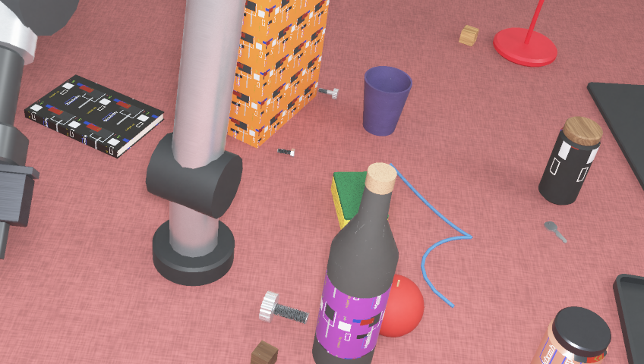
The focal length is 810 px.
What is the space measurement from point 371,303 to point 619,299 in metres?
0.426

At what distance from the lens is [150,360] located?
0.971 meters

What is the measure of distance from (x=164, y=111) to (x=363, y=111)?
0.329 meters

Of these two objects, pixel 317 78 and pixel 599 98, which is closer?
pixel 317 78

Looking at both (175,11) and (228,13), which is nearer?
(228,13)

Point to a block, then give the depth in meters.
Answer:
(264, 354), 0.968 meters

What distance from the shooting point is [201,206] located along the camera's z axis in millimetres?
973

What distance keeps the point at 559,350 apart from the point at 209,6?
0.549 m

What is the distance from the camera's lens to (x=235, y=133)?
51.30 inches

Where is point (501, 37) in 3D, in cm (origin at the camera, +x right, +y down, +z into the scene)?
(36.2, -29.1, 162.6)

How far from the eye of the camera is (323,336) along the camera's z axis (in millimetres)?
953

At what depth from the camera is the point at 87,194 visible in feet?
3.845

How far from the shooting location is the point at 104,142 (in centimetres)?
123.9

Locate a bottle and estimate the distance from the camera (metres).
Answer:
(358, 277), 0.865 metres

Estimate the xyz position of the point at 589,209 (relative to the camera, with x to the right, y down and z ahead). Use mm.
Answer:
(425, 44, 1281)

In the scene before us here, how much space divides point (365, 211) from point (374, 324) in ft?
0.531

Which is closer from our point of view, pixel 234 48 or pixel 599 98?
pixel 234 48

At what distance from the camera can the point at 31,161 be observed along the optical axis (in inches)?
47.65

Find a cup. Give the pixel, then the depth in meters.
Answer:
(383,103), 1.306 meters

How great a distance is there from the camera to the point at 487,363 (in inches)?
40.43
